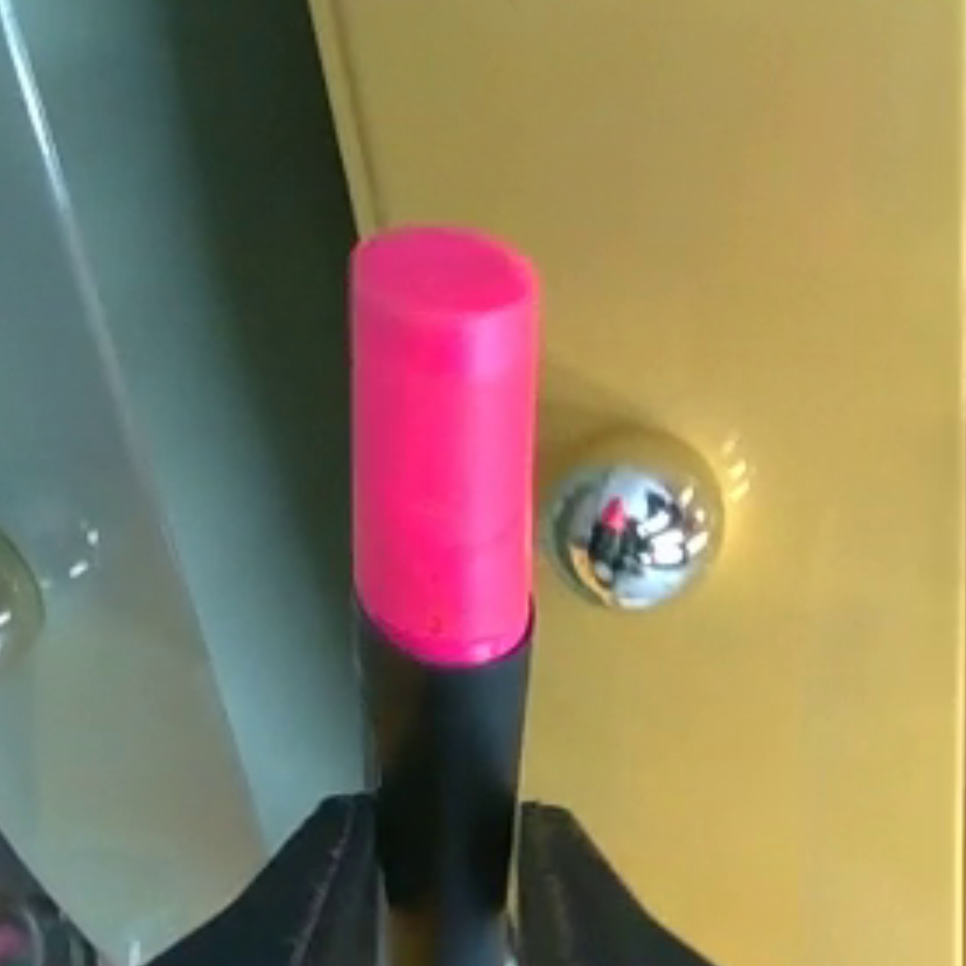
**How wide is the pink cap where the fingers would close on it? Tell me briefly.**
Close to 1.4 cm.

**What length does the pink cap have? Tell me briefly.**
Roughly 3.7 cm at its longest.

